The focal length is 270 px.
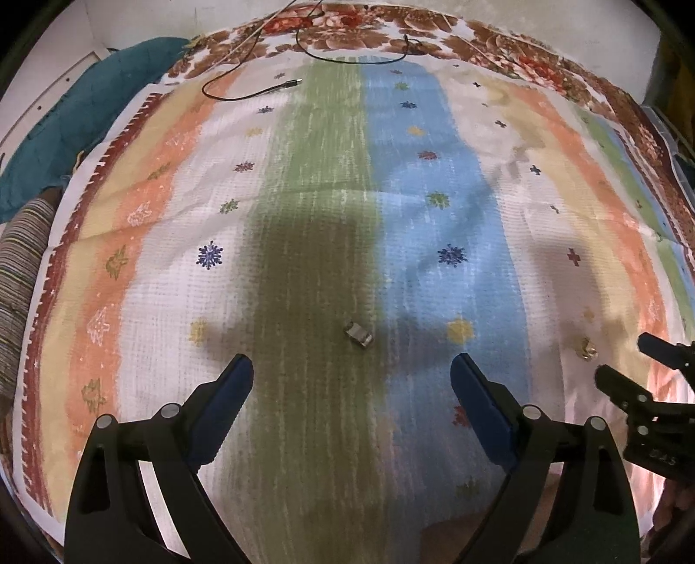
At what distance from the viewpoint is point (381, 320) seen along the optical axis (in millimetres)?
176

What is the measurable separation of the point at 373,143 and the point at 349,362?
0.216 m

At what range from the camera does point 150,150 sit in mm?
267

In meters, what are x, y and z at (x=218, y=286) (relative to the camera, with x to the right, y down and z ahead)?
(-0.098, 0.000, 0.179)

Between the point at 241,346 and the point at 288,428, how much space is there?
62 millimetres

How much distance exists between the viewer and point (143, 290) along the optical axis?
0.177 metres

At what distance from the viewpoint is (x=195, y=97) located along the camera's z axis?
1.049 feet

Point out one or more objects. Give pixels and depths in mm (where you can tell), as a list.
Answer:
- striped cloth (330, 181): 226 mm
- teal cloth (64, 121)
- striped fabric roll (17, 277)
- floral sheet (521, 47)
- plug (292, 83): 301 mm

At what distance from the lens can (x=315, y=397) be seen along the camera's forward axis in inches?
6.06

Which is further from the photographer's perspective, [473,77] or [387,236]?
[473,77]

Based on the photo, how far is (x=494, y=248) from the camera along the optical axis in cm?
19.8

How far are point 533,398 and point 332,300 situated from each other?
0.546 feet

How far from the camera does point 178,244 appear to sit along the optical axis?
0.195 metres

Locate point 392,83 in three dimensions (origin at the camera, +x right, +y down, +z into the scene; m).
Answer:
(0.060, -0.303, 0.312)

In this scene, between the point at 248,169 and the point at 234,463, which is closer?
the point at 234,463

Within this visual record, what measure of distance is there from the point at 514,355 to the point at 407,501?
0.126m

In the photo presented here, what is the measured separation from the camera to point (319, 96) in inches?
11.51

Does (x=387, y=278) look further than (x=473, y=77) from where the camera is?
No
